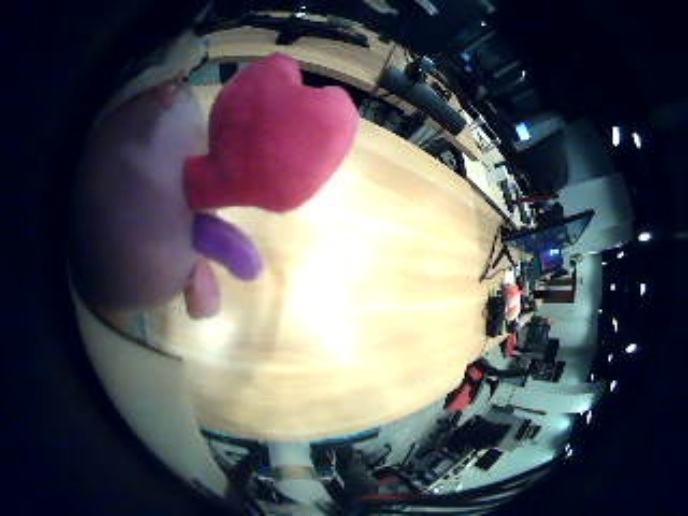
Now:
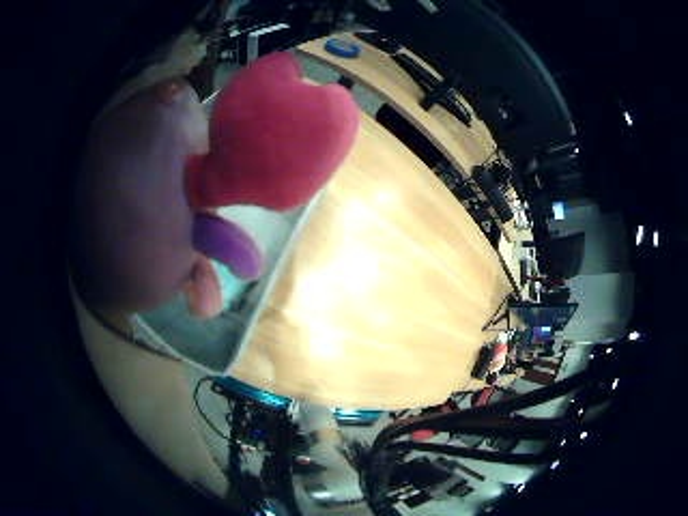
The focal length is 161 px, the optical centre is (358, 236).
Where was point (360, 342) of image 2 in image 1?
[267, 369]
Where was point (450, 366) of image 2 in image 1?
[449, 347]
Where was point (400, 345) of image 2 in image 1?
[340, 356]
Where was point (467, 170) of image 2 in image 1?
[369, 81]
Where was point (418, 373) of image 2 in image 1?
[397, 377]
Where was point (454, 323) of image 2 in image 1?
[430, 293]
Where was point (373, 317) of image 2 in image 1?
[265, 331]
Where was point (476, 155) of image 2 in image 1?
[384, 68]
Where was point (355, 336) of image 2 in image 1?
[255, 362]
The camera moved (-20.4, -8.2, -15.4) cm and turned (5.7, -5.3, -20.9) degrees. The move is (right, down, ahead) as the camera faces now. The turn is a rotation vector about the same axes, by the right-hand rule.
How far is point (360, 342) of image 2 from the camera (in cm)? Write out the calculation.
Same point in image 1: (267, 369)
Lens distortion: too large to triangulate
Estimated depth ≈ 33.8 cm
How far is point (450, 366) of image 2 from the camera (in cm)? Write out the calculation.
Same point in image 1: (449, 347)
Lens distortion: too large to triangulate
Estimated depth ≈ 45.6 cm
